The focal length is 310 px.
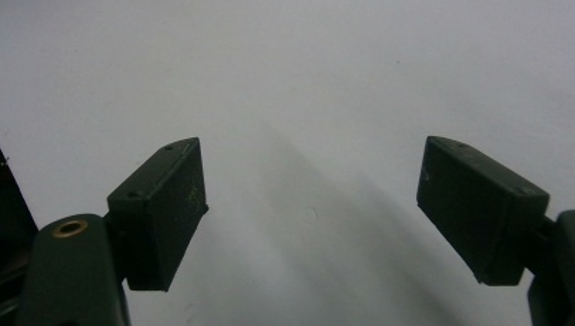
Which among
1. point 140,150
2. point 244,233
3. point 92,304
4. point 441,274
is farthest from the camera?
point 140,150

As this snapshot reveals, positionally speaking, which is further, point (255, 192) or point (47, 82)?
point (47, 82)

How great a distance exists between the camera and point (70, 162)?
16.7 centimetres

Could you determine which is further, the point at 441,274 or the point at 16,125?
the point at 16,125

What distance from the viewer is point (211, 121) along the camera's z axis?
0.161 meters

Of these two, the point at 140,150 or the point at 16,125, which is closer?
the point at 140,150

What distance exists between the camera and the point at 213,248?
132 millimetres

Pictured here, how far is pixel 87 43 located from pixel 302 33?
15.0cm

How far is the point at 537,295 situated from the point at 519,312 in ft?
0.177

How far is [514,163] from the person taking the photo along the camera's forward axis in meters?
0.124

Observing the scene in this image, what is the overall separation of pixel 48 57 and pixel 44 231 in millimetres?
201

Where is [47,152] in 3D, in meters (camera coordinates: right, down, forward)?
(-0.136, -0.006, 0.174)

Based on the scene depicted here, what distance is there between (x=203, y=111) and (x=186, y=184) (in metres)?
0.084

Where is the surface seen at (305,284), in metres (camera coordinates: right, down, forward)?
(0.007, 0.047, 0.120)

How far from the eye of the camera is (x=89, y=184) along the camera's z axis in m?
0.158

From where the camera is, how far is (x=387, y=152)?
0.137 metres

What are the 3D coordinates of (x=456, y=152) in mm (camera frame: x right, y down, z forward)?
(45, -3, 82)

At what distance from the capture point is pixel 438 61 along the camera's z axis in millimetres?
152

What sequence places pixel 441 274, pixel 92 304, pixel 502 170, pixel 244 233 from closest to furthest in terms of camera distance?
pixel 92 304 < pixel 502 170 < pixel 441 274 < pixel 244 233

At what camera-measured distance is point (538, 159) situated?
0.123 metres

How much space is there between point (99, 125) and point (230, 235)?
0.348 feet

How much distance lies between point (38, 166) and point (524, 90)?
249 mm

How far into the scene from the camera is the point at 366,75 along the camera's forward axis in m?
0.156
